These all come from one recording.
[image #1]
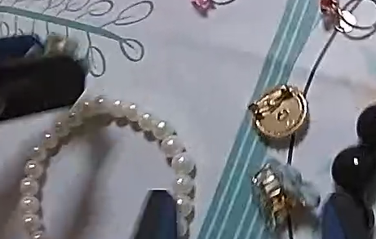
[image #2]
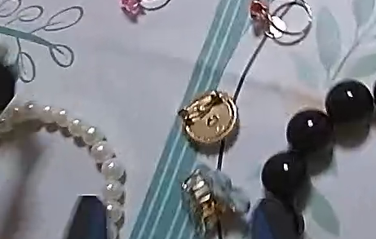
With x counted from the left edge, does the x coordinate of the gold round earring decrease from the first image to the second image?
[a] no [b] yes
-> b
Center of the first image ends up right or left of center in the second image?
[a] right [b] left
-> b
